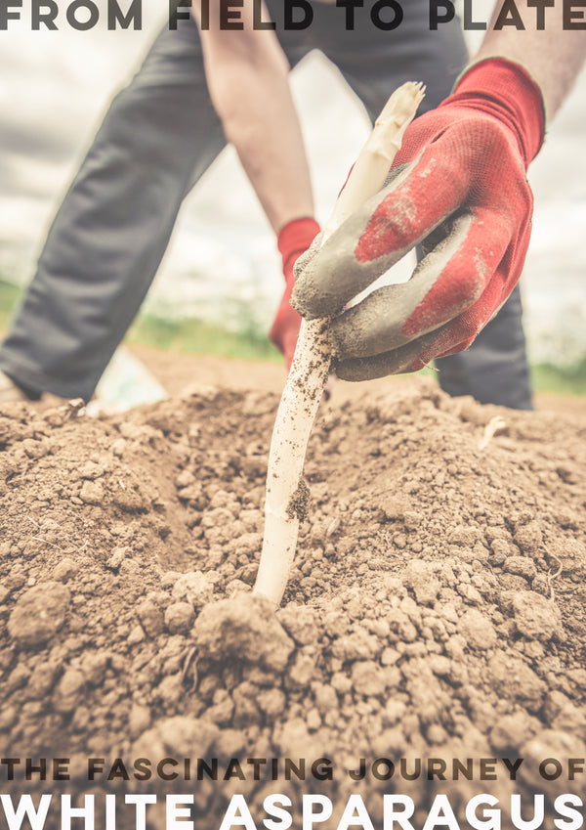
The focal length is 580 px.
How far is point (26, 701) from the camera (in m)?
0.235
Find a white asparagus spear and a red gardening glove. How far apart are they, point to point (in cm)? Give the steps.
White asparagus spear: pixel (320, 361), depth ≈ 25.8 cm
Red gardening glove: pixel (448, 225), depth ≈ 26.9 cm
Difference in the image plane ≈ 8.8 cm
Depth difference = 26.9 − 25.8 = 1.1 cm
Total distance = √(difference in the image plane² + depth difference²) = √(8.8² + 1.1²) = 8.9 cm
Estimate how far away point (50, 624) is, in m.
0.249
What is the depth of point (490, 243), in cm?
25.2
